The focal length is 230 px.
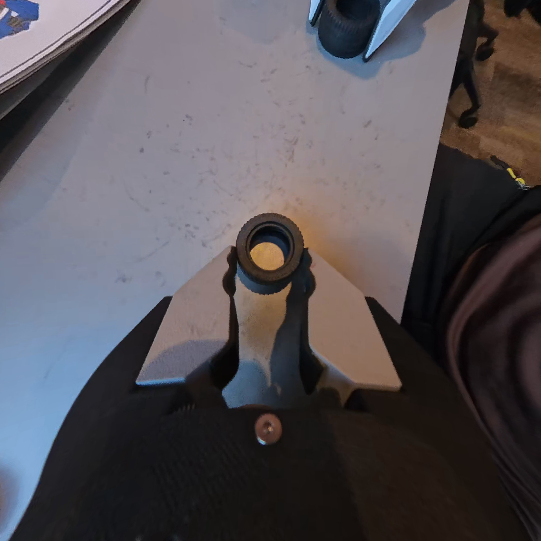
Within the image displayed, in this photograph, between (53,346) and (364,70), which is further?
(364,70)

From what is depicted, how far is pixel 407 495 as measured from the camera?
4.1 cm

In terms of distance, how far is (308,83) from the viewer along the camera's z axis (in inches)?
7.25

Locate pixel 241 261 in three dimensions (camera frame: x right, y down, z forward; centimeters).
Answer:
(-1.7, -0.5, 13.4)

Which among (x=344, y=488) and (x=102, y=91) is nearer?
(x=344, y=488)

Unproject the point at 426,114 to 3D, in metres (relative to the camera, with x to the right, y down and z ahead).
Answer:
(0.129, -0.129, 0.188)

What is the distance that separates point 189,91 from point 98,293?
0.162 m

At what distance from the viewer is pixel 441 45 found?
201 millimetres

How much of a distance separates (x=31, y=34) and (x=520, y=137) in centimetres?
164.7

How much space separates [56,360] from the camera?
136mm

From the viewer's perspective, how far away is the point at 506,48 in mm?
1124

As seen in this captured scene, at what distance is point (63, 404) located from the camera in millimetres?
133

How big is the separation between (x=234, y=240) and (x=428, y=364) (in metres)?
0.125

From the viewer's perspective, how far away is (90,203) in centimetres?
15.4

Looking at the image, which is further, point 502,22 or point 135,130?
point 502,22

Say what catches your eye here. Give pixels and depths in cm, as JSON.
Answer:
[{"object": "table", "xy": [204, 132], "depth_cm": 16.9}, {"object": "small black tyre", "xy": [270, 251], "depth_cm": 15.8}]

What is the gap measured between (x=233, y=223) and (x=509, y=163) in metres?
1.460

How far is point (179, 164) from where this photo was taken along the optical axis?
164 mm
